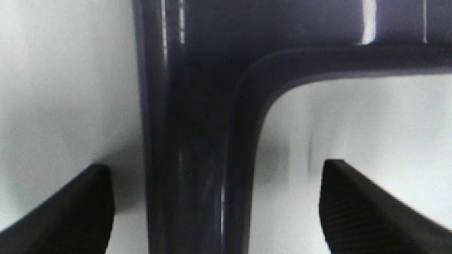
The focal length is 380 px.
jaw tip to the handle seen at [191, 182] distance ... 0.8 centimetres.
